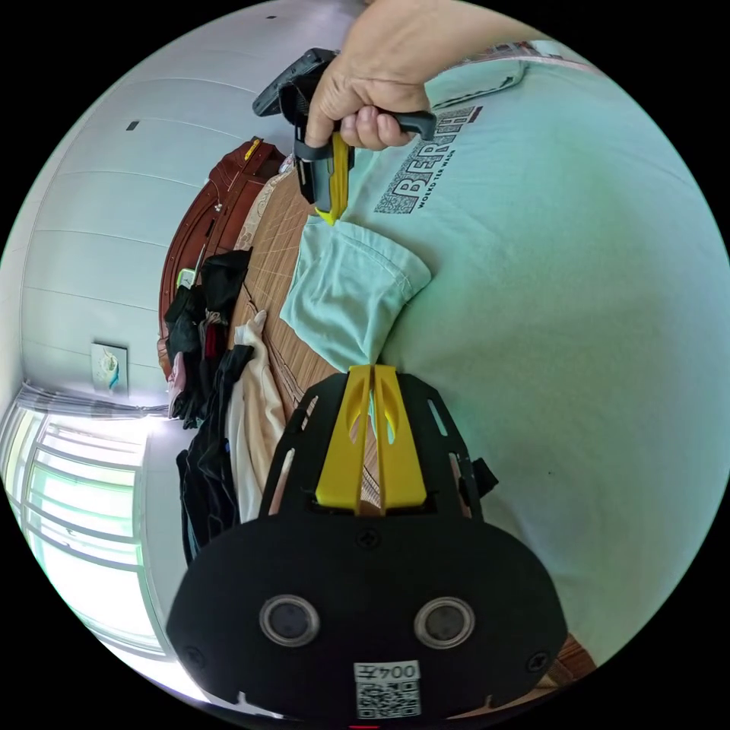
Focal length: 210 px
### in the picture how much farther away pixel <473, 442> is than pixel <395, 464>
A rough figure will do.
53 millimeters

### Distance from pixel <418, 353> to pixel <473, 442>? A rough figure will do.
77 millimeters

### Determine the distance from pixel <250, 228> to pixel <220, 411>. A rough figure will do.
1604 millimeters

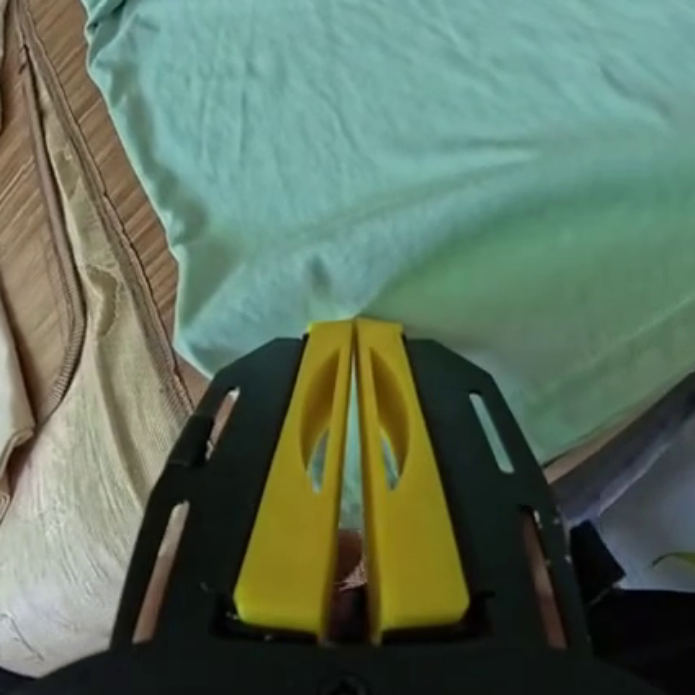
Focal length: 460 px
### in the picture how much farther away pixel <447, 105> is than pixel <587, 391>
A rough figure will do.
44 millimeters

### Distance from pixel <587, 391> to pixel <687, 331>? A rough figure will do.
53 millimeters

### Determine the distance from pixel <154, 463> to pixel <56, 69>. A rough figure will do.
411 millimeters

